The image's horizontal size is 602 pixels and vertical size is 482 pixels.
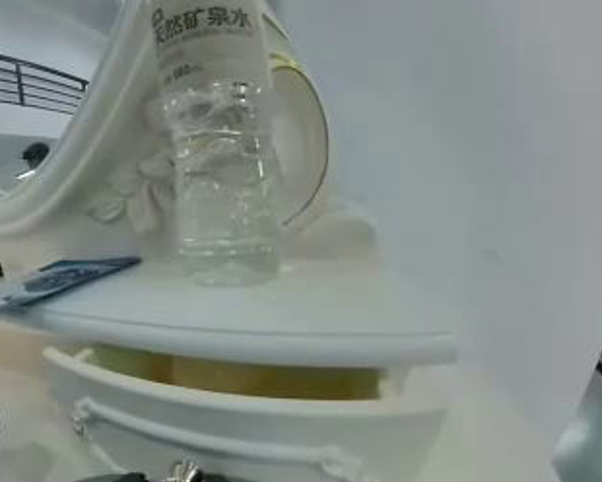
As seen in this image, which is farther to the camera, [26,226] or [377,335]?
[26,226]

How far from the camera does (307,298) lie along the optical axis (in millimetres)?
145

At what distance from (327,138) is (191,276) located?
0.14 metres

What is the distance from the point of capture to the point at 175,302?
13.4 centimetres

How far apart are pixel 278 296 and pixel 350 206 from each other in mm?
116

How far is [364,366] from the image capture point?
100 millimetres

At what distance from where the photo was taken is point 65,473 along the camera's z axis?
94mm

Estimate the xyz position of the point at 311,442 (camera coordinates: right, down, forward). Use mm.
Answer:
(9, 69, 91)

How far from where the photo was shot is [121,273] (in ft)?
0.67

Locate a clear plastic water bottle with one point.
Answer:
(222, 113)

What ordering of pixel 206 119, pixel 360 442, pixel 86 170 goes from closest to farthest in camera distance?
pixel 360 442
pixel 206 119
pixel 86 170

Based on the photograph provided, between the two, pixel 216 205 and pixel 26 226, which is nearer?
pixel 216 205

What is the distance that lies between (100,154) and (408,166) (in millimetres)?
256

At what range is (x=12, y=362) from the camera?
0.620ft

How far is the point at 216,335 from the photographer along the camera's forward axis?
0.10 meters

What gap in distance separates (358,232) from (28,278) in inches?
11.06

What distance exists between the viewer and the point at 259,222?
16.3 centimetres

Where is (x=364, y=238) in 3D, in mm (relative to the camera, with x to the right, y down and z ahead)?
(47, -3, 234)
